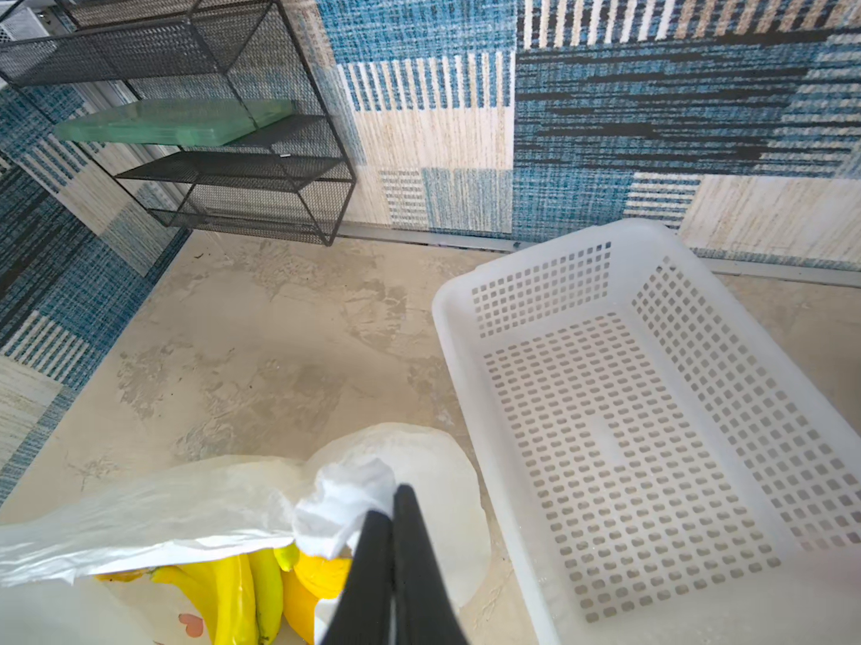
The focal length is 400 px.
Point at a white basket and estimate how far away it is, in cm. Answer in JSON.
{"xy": [702, 514], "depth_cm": 37.6}
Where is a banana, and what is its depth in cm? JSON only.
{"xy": [264, 565], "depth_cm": 35.8}
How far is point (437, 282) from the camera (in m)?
0.595
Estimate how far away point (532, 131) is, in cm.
48.6
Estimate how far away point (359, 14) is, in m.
0.438
